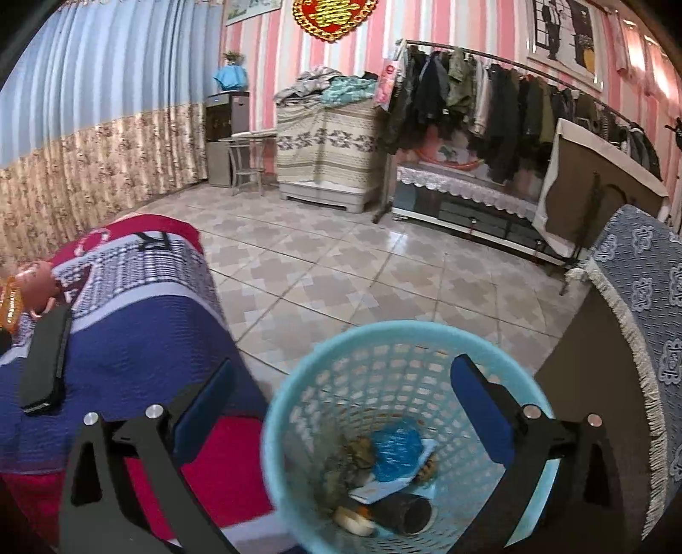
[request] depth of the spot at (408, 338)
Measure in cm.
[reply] I'd say 26.3 cm.
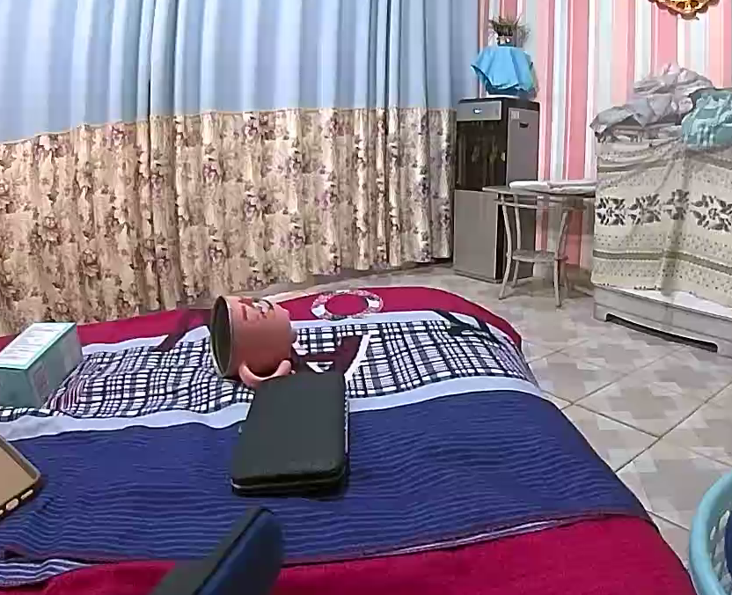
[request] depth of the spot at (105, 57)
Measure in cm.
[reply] I'd say 212.9 cm.
